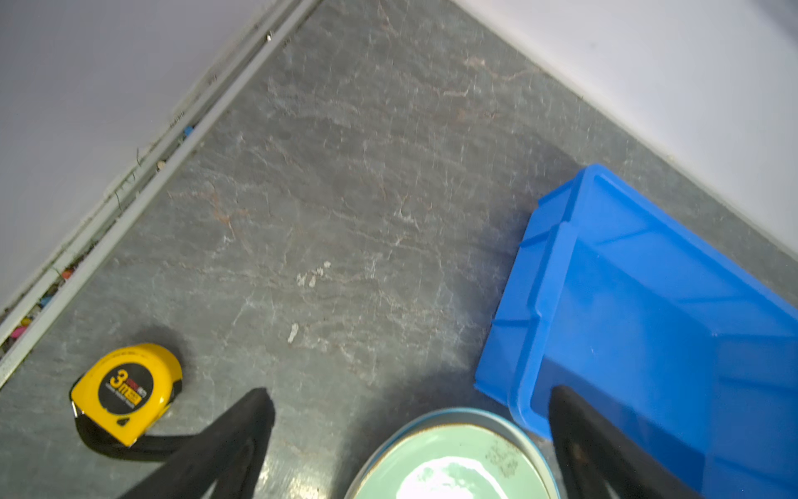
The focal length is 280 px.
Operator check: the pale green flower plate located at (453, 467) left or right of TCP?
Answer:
right
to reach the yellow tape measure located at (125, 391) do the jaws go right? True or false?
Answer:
False
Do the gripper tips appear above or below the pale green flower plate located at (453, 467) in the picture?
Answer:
Above
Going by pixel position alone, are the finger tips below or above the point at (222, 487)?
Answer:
Above
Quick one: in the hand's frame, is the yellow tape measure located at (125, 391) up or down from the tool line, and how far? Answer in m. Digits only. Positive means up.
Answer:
-0.100
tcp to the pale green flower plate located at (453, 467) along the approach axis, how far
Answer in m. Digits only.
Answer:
0.086
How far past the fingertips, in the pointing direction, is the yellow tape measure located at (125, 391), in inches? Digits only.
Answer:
3.3
